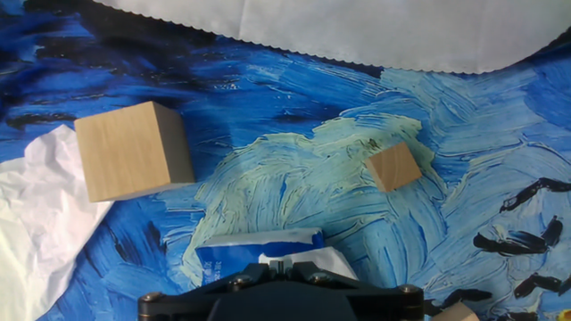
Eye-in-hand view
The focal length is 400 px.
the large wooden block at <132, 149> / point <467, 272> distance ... 273 mm
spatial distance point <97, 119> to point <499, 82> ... 312 mm
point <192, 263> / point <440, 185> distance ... 212 mm
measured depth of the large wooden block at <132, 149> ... 283 mm
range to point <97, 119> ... 286 mm
